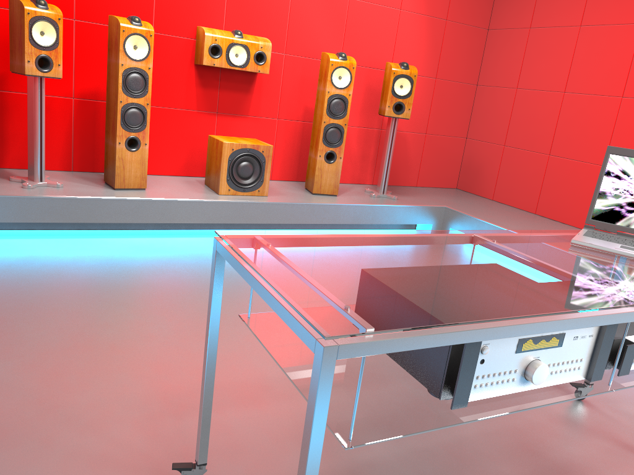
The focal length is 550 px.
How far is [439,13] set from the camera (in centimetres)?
479

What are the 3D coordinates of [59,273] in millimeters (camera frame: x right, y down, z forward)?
(-1260, 174, 2689)

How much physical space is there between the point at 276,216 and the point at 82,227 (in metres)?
1.23

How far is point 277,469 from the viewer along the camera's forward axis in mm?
1531

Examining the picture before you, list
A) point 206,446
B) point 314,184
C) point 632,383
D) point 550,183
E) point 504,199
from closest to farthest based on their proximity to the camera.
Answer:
point 632,383 < point 206,446 < point 314,184 < point 550,183 < point 504,199

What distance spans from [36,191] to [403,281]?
2.77 meters

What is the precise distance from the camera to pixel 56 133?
3715 mm

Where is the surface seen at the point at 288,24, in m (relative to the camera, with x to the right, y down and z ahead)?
(-0.22, -1.64, 4.21)

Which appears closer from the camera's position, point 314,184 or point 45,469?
point 45,469

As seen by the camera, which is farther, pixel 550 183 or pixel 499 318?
pixel 550 183

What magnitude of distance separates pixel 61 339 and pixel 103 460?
737mm

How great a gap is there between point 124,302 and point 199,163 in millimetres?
1963

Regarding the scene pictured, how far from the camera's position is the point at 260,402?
1.84m

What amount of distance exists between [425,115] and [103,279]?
337 cm

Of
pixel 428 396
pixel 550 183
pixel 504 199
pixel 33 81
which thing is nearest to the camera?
pixel 428 396

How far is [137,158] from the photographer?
3.47m

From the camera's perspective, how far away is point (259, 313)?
4.44 ft

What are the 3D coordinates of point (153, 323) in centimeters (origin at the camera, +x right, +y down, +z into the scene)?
(-68, 36, 230)

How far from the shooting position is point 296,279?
101 cm

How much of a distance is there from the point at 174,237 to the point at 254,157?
779 mm

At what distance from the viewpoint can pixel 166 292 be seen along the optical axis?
2.63 metres

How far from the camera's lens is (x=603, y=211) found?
1.76 meters

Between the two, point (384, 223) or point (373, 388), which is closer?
point (373, 388)
